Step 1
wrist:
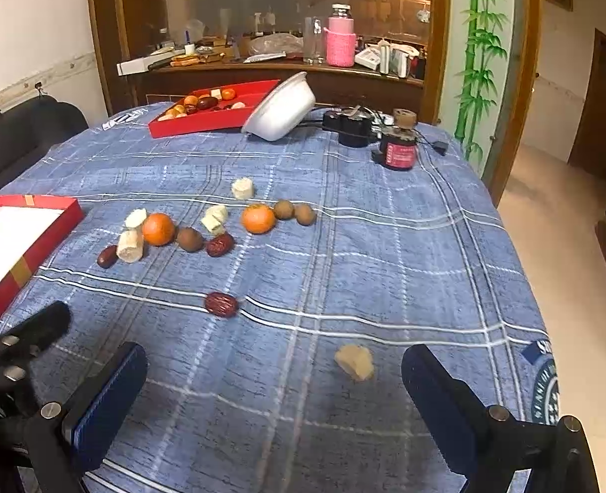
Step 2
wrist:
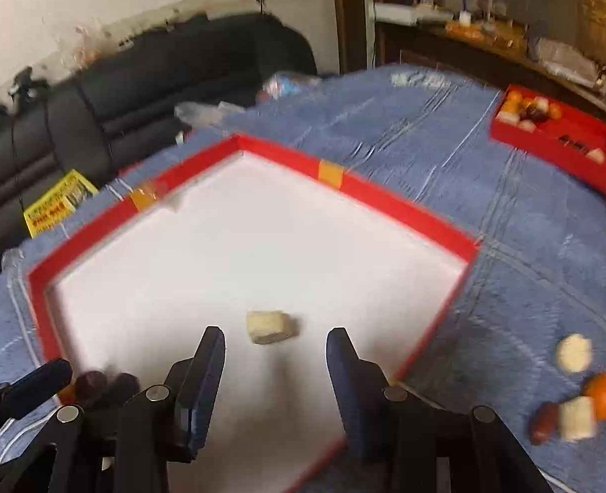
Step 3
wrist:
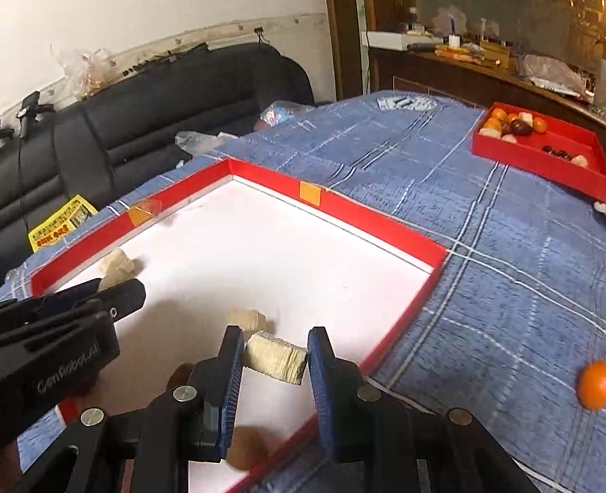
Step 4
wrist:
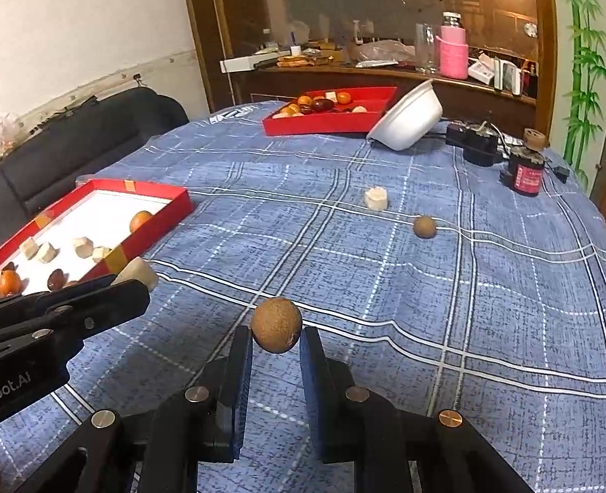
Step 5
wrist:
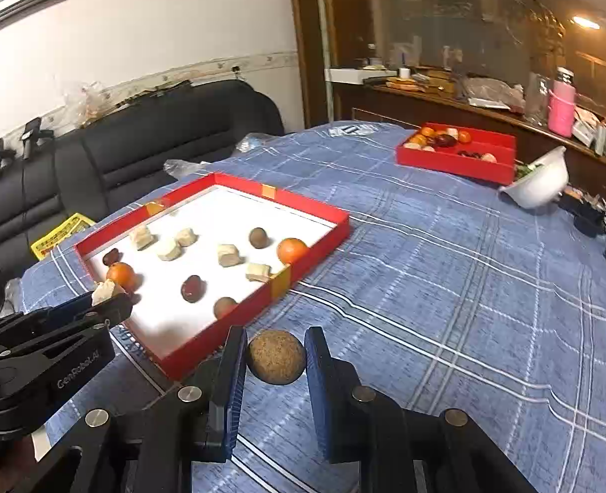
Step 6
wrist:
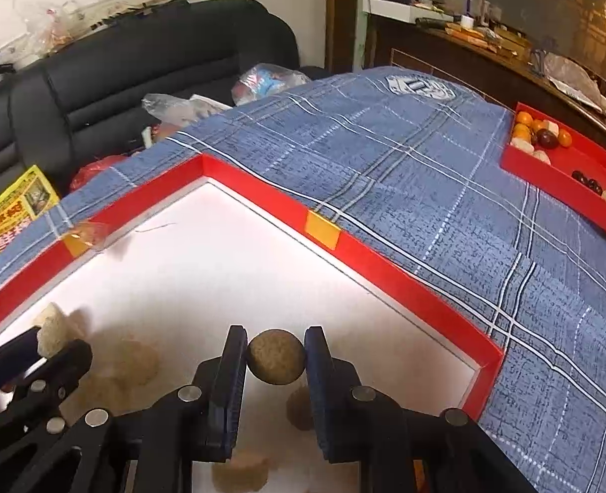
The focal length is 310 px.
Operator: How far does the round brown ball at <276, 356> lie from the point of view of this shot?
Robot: 3.9 inches
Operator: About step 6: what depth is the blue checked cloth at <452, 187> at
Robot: 10.6 inches
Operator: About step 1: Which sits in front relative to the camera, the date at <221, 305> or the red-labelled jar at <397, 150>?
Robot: The date
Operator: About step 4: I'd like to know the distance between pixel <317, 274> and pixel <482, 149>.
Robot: 13.8 inches
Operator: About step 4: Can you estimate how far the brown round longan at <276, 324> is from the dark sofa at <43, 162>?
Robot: 53.9 inches
